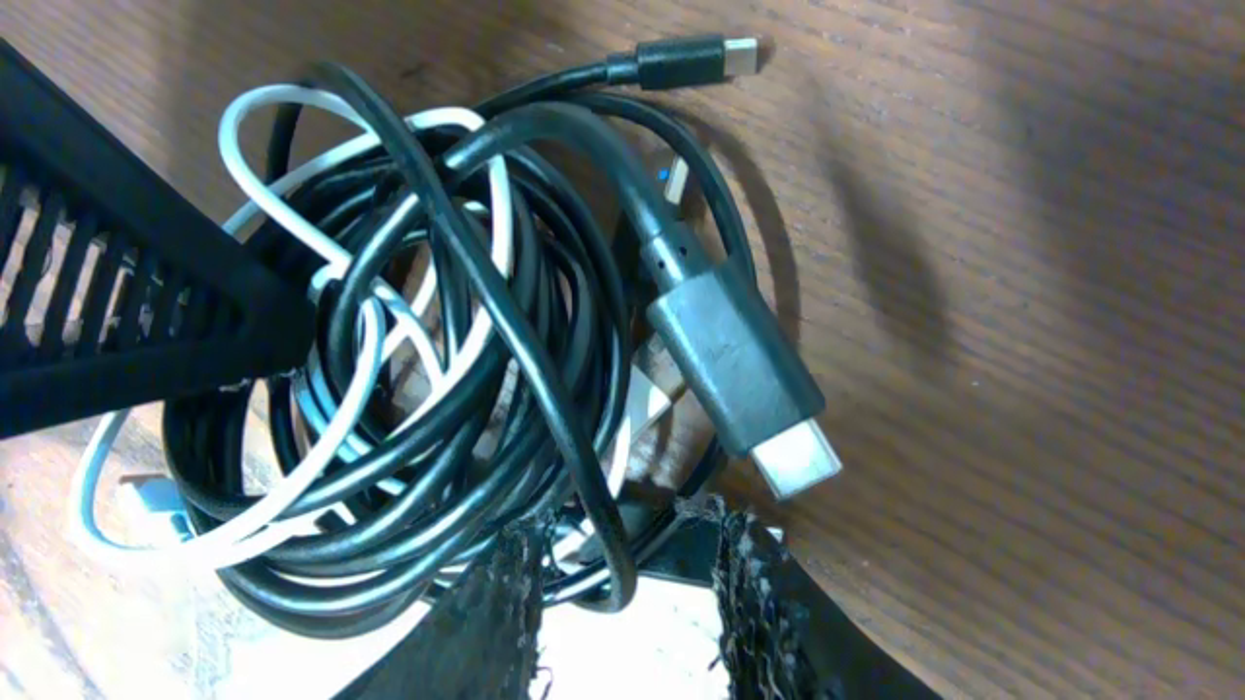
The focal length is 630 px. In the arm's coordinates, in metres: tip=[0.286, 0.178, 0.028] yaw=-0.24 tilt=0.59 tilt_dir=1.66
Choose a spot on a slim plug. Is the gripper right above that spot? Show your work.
Slim plug: pixel (701, 59)
Where the gripper would land: (638, 555)
Error right in the picture ≈ 0.012 m
Error up in the picture ≈ 0.100 m
Picture right, in the arm's axes = (cos(yaw), sin(yaw)) = (cos(-0.24), sin(-0.24)) = (0.971, -0.238)
Picture up, in the arm's axes = (-sin(yaw), cos(yaw)) = (0.238, 0.971)
Move = error right * picture right + error up * picture up = 0.012 * (0.971, -0.238) + 0.100 * (0.238, 0.971) = (0.035, 0.094) m
New position = tip + move = (0.286, 0.178) + (0.035, 0.094) = (0.321, 0.272) m
Distance to move = sqrt(0.035^2 + 0.094^2) = 0.100 m
Lined up (within 0.02 m)? 0.100 >= 0.02, so no
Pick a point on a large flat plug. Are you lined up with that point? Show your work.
Large flat plug: pixel (749, 387)
Where the gripper would land: (638, 555)
Error right in the picture ≈ 0.020 m
Error up in the picture ≈ 0.029 m
Picture right, in the arm's axes = (cos(yaw), sin(yaw)) = (cos(-0.24), sin(-0.24)) = (0.971, -0.238)
Picture up, in the arm's axes = (-sin(yaw), cos(yaw)) = (0.238, 0.971)
Move = error right * picture right + error up * picture up = 0.020 * (0.971, -0.238) + 0.029 * (0.238, 0.971) = (0.026, 0.023) m
New position = tip + move = (0.286, 0.178) + (0.026, 0.023) = (0.312, 0.201) m
Distance to move = sqrt(0.026^2 + 0.023^2) = 0.035 m
Lined up (within 0.02 m)? 0.035 >= 0.02, so no
